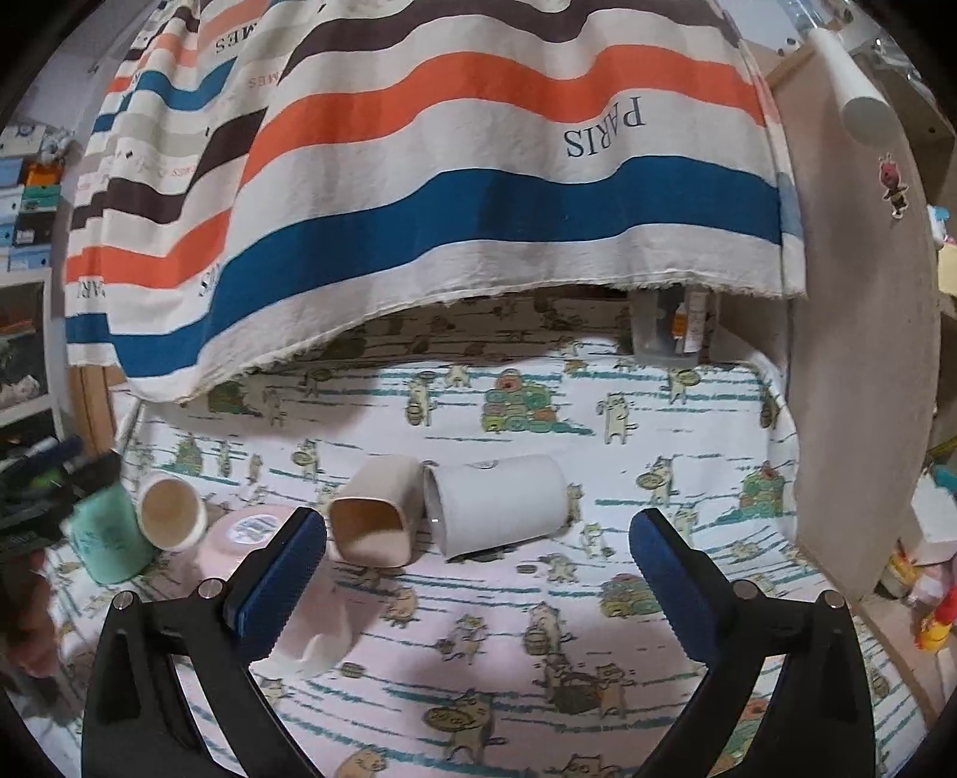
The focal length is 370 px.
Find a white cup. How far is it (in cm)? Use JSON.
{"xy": [493, 503], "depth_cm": 28.3}
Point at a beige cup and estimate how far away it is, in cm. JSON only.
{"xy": [377, 511], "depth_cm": 33.4}
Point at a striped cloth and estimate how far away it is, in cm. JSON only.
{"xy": [293, 171], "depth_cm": 25.2}
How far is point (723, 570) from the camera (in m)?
0.254
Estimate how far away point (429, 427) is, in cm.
37.6
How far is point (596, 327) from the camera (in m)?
0.477
